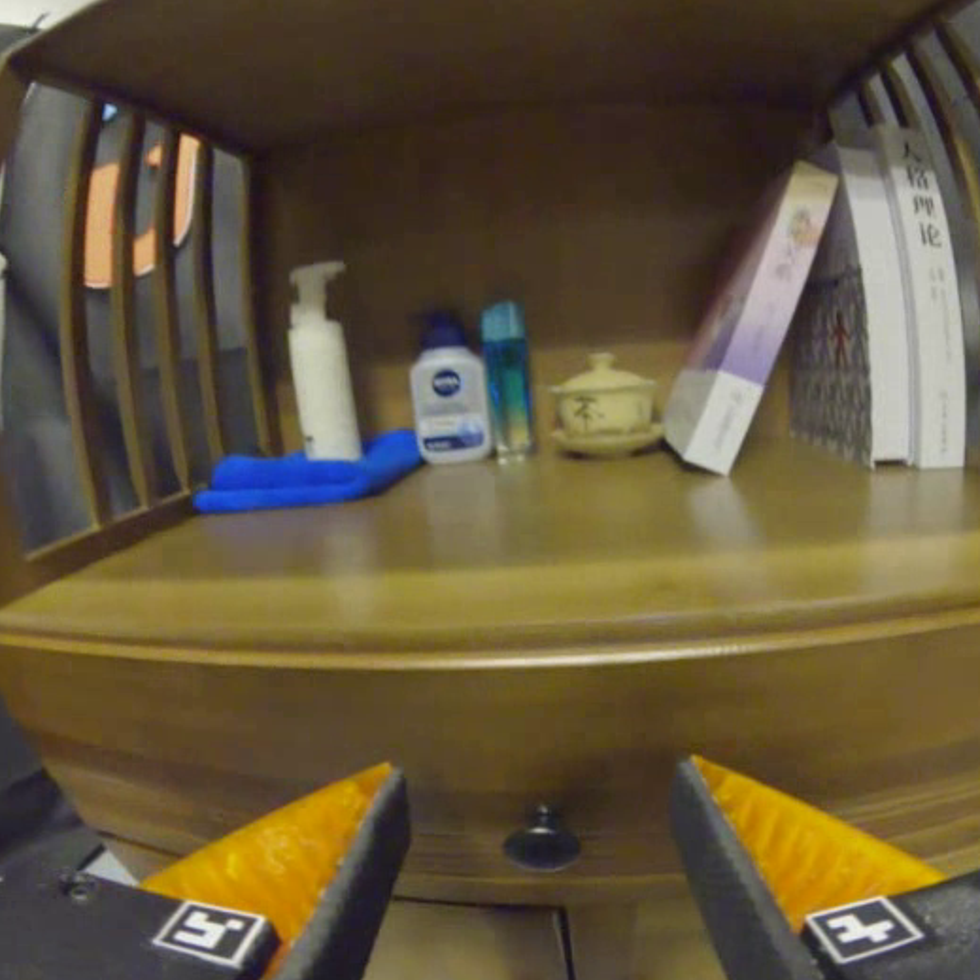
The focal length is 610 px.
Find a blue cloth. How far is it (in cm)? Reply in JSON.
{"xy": [310, 480], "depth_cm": 38.3}
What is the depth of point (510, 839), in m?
0.170
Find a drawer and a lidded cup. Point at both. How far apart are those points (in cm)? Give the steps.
Drawer: pixel (582, 727), depth ≈ 16.9 cm
Lidded cup: pixel (603, 405), depth ≈ 42.7 cm
Gap across the image ≈ 17.1 cm
Depth gap = 42.7 − 16.9 = 25.8 cm
Total distance = √(gap across the image² + depth gap²) = √(17.1² + 25.8²) = 31.0 cm
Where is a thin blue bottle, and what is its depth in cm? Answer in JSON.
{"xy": [508, 376], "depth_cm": 47.1}
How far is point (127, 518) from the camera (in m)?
0.314
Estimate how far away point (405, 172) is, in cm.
44.2
